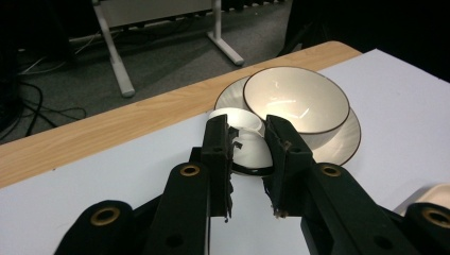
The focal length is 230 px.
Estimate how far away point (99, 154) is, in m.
0.281
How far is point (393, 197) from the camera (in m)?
0.250
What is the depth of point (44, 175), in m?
0.259
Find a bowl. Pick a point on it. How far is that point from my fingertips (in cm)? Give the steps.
Where the fingertips would meet: at (244, 143), depth ≈ 11.4 cm
Bowl: at (291, 92), depth ≈ 29.7 cm
Ahead = object depth - fingertip depth = 29.7 - 11.4 = 18.3 cm
Right of the fingertips ≈ 7.6 cm
Down from the fingertips ≈ -5.2 cm
Total distance = √(ahead² + right² + down²) = √(18.3² + 7.6² + (-5.2)²) = 20.5 cm
